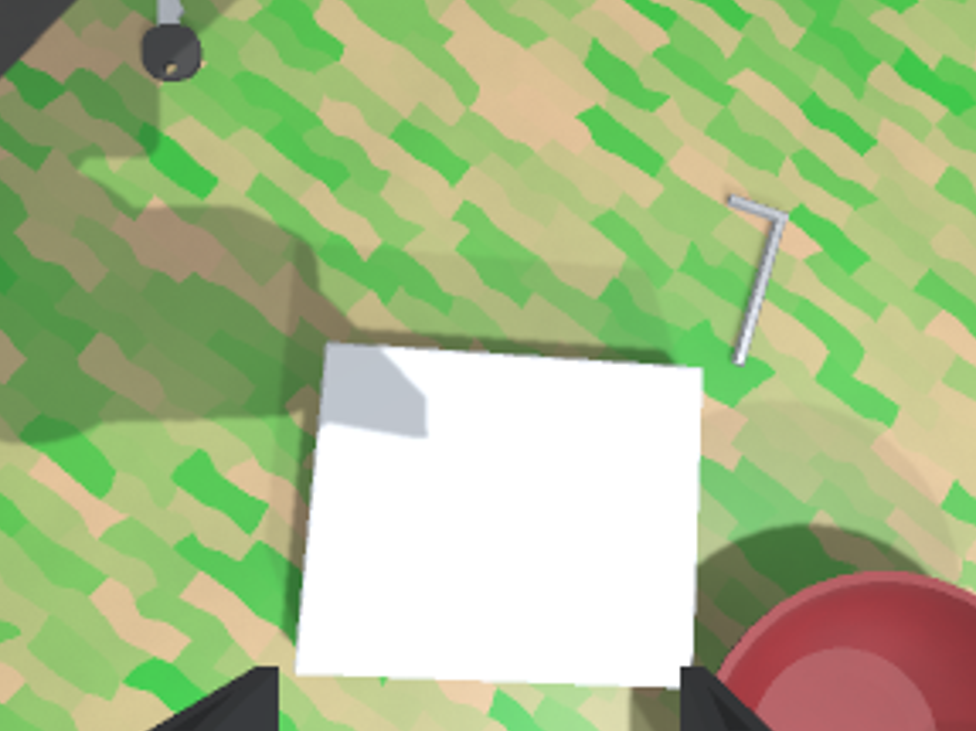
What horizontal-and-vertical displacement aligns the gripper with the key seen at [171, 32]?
left: 4.6 inches / up: 5.7 inches
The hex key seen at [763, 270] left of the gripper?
no
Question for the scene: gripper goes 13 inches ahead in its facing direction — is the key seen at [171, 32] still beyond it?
no
